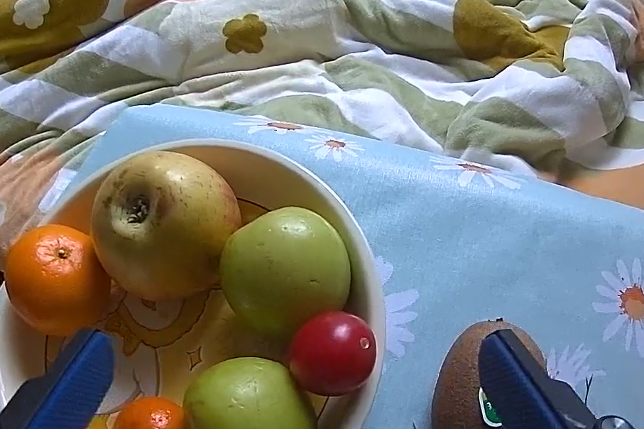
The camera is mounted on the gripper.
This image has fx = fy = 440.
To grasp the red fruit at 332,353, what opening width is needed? 3.2 centimeters
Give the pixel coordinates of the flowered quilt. 363,25
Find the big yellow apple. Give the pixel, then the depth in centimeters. 164,224, 17.2 centimeters
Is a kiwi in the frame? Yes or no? Yes
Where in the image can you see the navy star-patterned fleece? No navy star-patterned fleece in this image
